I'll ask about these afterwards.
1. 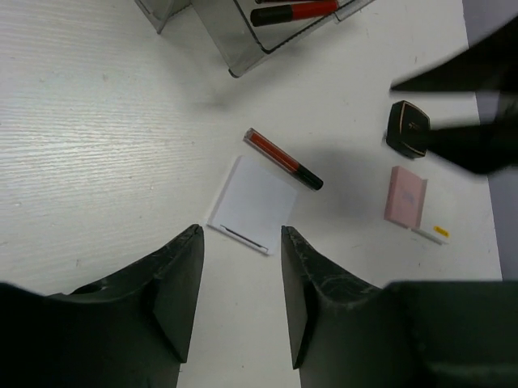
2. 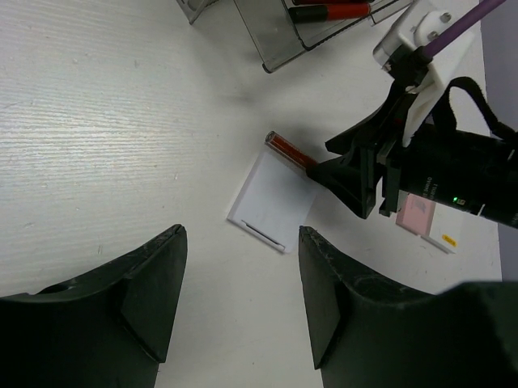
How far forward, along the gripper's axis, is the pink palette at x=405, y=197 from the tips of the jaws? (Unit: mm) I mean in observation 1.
Projected onto the approach axis, the distance from the fingertips to the pink palette at x=405, y=197 comes to 191 mm.
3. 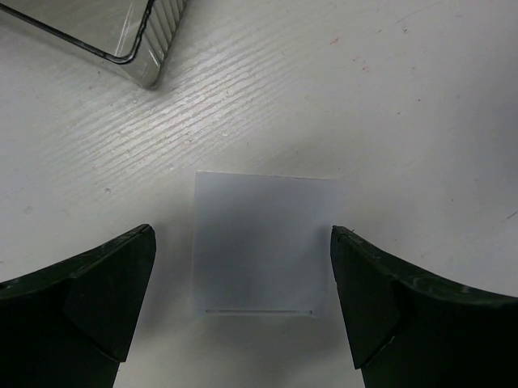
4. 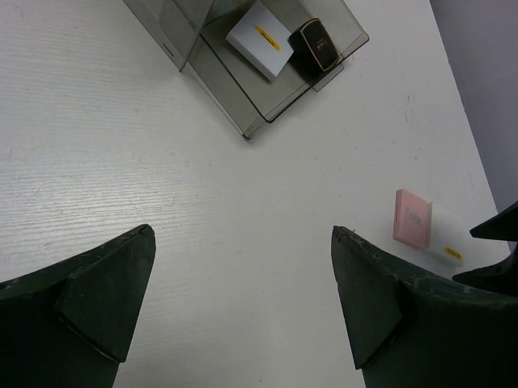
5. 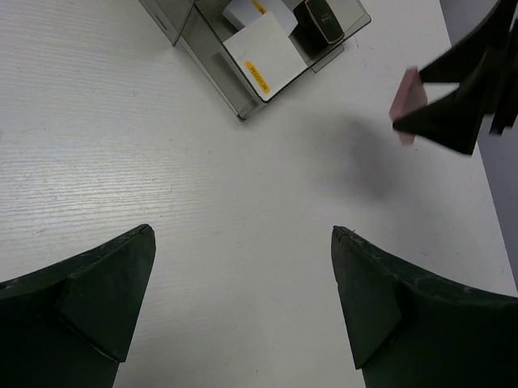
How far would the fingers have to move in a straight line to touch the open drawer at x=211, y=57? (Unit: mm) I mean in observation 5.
Distance from the fingertips to the open drawer at x=211, y=57: 231 mm.
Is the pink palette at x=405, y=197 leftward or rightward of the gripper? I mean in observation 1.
The lateral correction needed for the pink palette at x=405, y=197 is to the right.
